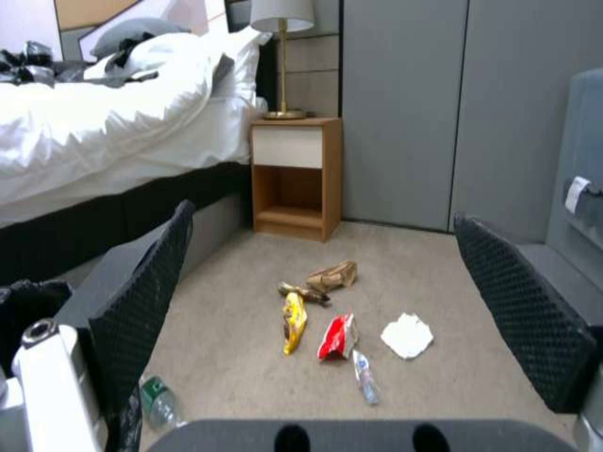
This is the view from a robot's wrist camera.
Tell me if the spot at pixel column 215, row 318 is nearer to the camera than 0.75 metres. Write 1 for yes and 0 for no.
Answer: 0
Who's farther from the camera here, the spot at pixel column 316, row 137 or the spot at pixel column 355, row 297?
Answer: the spot at pixel column 316, row 137
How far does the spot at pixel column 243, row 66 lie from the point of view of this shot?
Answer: 1.44 metres
